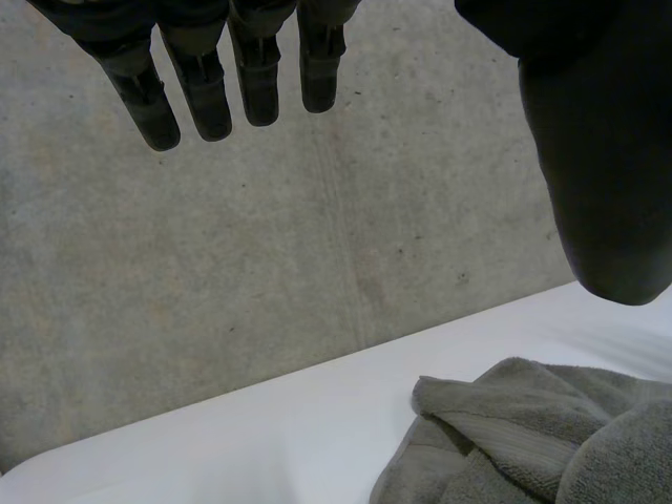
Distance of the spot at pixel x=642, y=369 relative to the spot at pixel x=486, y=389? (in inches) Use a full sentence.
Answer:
In the real scene, the spot at pixel x=486, y=389 and the spot at pixel x=642, y=369 are separated by 9.3 inches, point to point.
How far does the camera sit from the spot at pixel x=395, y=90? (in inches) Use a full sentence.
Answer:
The depth of the spot at pixel x=395, y=90 is 27.0 inches.
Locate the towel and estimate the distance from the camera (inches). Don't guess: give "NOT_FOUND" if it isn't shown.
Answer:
x=525, y=441, 13.8 inches
